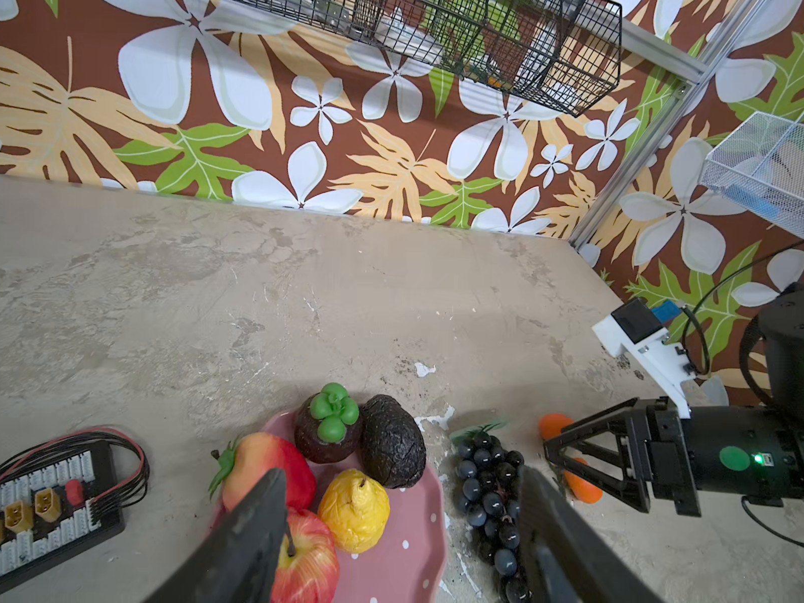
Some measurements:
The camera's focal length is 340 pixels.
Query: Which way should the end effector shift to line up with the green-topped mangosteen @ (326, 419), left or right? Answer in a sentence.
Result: Relative to the gripper, the green-topped mangosteen @ (326, 419) is on the left.
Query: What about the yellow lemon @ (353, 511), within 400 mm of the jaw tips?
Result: Yes.
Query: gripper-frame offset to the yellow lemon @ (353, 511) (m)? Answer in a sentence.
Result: In the gripper's frame, the offset from the fingertips to the yellow lemon @ (353, 511) is 0.038 m left, 0.162 m down and 0.098 m forward.
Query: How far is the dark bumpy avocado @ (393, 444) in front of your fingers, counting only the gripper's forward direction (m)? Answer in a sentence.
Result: The remaining forward travel before the fingers are even with the dark bumpy avocado @ (393, 444) is 0.147 m.
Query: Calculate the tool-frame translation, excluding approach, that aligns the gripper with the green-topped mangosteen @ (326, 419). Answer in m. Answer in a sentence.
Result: The sideways and vertical offset from the gripper's axis to the green-topped mangosteen @ (326, 419) is 0.065 m left and 0.128 m down.
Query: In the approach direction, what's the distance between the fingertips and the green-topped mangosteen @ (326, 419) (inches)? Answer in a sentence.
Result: Along the gripper's pointing direction, the green-topped mangosteen @ (326, 419) lies ahead of the fingertips by 5.9 in.
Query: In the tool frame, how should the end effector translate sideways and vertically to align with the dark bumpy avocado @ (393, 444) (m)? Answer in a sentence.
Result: The in-plane displacement from the gripper axis to the dark bumpy avocado @ (393, 444) amounts to 0.008 m left and 0.152 m down.
